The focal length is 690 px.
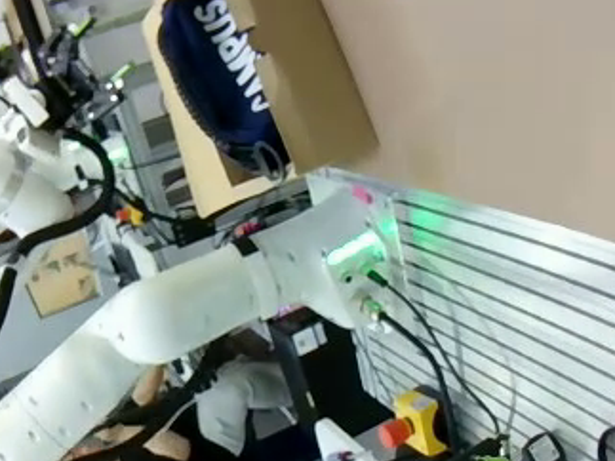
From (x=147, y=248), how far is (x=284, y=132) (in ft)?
6.572

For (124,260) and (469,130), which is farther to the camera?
(124,260)

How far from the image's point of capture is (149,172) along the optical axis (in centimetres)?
236.8

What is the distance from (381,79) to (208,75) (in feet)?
0.636

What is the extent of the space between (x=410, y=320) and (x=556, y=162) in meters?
0.560

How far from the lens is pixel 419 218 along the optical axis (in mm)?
879

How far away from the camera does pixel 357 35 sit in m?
0.577

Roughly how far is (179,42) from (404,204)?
36.4cm

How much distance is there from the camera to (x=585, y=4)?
356mm

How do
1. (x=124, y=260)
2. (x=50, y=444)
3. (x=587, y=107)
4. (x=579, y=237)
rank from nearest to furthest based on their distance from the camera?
(x=587, y=107) → (x=579, y=237) → (x=50, y=444) → (x=124, y=260)

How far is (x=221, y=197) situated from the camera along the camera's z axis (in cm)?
79.3

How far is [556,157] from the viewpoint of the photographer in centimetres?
42.5

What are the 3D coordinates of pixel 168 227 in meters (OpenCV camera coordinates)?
(-0.509, -0.014, 2.517)

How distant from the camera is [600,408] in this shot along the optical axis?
2.191 ft

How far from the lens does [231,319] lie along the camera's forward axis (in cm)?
89.3

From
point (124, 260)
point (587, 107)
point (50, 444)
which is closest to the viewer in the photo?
point (587, 107)

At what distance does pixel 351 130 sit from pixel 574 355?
1.093 ft

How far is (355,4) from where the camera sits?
1.837 ft

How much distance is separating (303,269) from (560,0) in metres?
0.610

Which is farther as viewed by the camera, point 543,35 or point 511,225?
point 511,225

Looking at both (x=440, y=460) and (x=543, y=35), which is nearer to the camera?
(x=543, y=35)

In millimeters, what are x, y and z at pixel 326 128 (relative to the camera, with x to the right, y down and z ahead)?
(17, -88, 595)

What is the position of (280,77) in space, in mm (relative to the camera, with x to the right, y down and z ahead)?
(-21, -131, 581)
